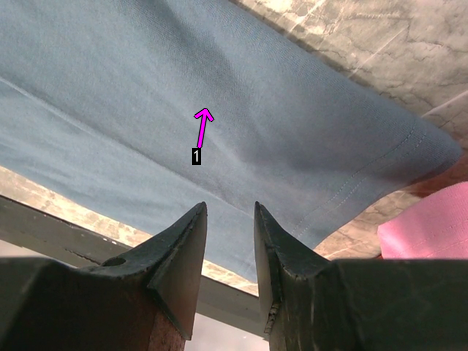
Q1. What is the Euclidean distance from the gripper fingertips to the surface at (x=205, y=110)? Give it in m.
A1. 0.062

